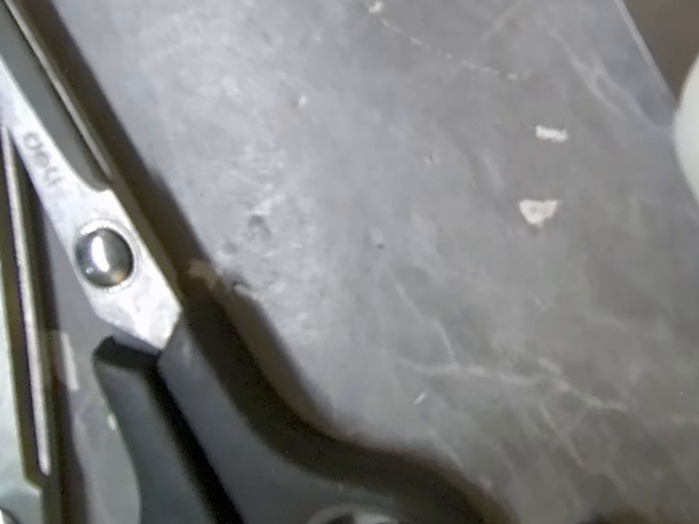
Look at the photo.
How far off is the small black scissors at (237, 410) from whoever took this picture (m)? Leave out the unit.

0.105

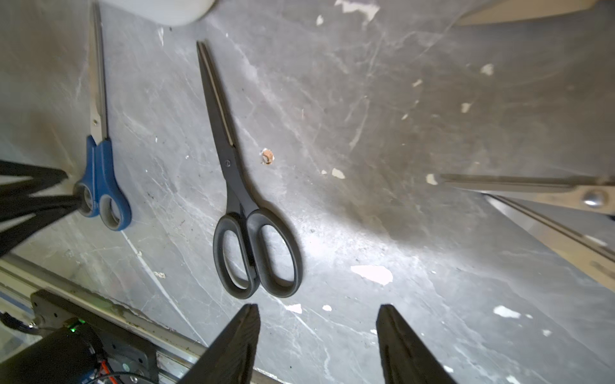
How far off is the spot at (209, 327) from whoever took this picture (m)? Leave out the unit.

0.205

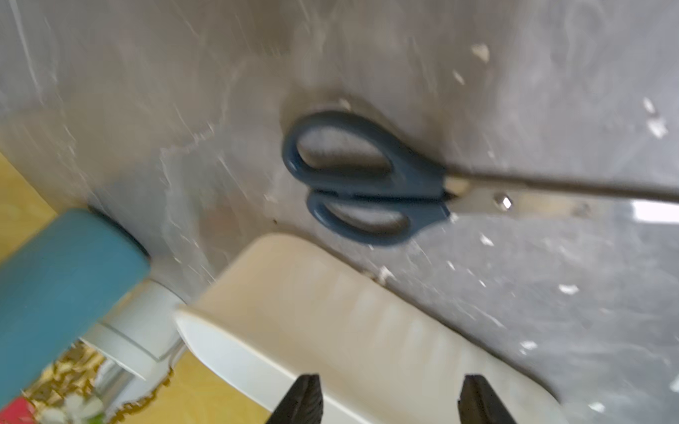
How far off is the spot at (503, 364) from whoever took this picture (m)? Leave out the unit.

0.190

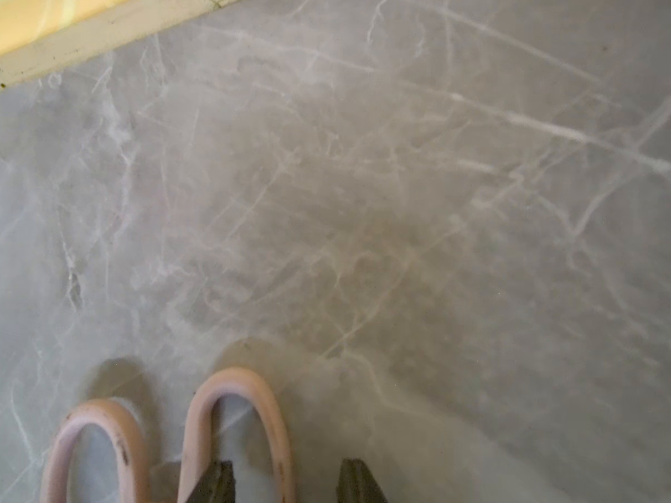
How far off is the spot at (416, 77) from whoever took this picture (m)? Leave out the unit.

0.121

